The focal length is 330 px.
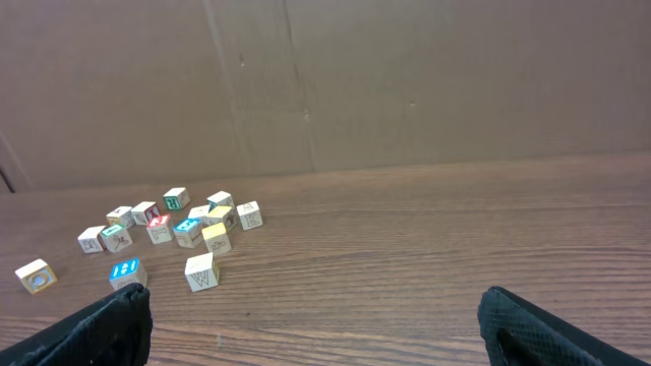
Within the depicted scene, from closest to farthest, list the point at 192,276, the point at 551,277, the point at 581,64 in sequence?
1. the point at 551,277
2. the point at 192,276
3. the point at 581,64

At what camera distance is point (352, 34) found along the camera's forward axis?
542 millimetres

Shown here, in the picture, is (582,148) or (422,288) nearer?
(422,288)

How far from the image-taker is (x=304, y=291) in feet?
1.194

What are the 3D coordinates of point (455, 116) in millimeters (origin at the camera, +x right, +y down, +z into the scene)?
(228, -112, 566)

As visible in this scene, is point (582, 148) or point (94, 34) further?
point (94, 34)

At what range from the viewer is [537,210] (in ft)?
1.405

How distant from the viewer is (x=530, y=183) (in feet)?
1.614

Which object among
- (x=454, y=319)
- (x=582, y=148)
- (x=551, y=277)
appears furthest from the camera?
(x=582, y=148)

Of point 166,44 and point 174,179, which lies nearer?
point 166,44

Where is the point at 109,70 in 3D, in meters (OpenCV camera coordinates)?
(-0.432, -0.225, 0.662)

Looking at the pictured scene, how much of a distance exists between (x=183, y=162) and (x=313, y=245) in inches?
16.77

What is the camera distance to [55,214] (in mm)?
680

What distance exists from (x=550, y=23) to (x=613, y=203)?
273mm

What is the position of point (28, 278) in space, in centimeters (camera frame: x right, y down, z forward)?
(-38.4, 12.6, 42.8)

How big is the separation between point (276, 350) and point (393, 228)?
219 millimetres

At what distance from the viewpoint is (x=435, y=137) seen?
0.587m

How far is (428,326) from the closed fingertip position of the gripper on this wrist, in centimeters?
24.4

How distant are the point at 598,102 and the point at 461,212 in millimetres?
303

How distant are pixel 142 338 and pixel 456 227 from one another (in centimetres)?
40.1

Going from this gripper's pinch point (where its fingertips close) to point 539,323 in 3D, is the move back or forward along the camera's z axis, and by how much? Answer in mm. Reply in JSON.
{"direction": "back", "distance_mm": 24}

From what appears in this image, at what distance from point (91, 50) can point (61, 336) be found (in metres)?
0.775

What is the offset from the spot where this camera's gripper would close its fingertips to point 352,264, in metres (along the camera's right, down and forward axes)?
(0.036, 0.063, 0.295)

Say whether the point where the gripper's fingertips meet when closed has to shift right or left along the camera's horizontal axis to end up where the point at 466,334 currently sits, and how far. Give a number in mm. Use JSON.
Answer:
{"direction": "right", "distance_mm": 125}

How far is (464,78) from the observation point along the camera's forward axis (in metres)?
0.538

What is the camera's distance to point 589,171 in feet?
1.626

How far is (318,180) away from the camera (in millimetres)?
626
